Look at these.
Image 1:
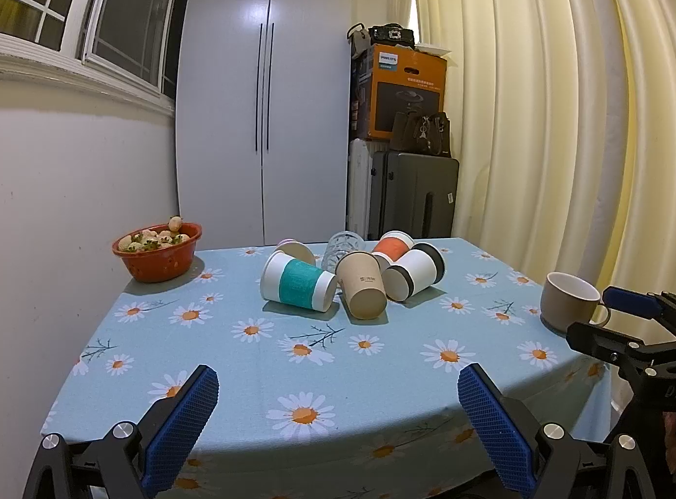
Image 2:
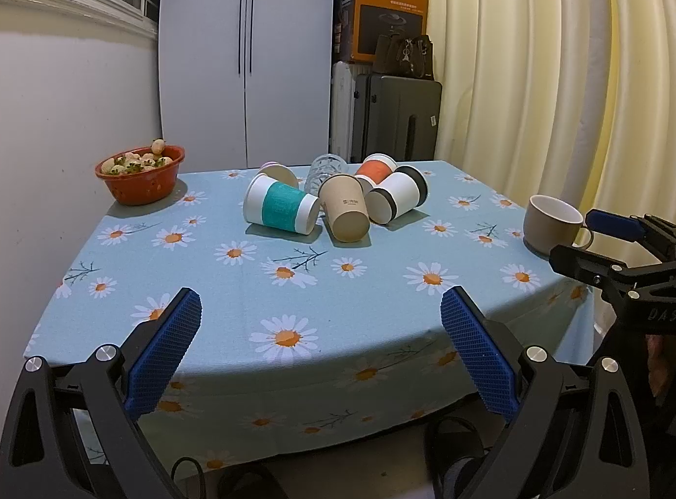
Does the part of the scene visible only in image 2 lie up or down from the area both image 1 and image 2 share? down
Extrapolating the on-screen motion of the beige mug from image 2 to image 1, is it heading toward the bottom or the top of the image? the bottom
